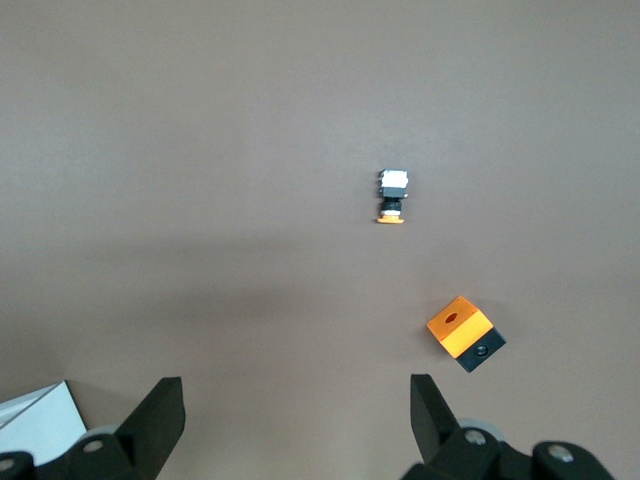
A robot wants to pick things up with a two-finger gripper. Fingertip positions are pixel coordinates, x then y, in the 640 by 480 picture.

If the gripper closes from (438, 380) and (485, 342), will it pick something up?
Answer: No

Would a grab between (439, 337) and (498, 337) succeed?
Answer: No

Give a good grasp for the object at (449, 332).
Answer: [[442, 354], [490, 315]]

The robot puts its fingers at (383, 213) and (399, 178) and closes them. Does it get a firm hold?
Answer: No

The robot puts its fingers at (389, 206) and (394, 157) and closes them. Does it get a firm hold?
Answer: No

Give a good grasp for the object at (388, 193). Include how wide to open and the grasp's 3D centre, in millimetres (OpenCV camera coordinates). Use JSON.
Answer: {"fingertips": [[372, 195], [410, 198]], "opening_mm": 56, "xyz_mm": [102, -66, 573]}

